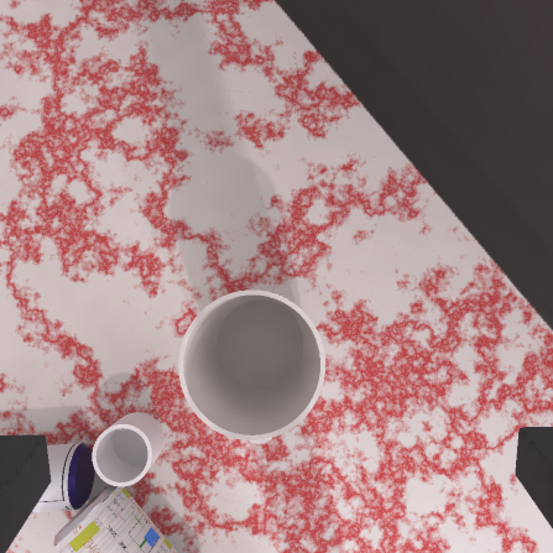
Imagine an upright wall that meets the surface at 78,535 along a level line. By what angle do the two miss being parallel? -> 88 degrees
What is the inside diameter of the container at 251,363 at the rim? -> 92 mm
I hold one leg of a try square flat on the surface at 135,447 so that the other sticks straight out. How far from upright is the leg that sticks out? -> 0 degrees
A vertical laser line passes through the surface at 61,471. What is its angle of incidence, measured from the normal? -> 25 degrees
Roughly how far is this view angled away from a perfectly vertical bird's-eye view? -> 2 degrees
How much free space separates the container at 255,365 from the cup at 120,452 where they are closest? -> 74 mm
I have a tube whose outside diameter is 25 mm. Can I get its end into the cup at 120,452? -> Yes
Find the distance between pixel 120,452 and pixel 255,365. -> 148 mm
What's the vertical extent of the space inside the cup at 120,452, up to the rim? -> 42 mm
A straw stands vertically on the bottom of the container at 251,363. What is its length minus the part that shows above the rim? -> 140 mm
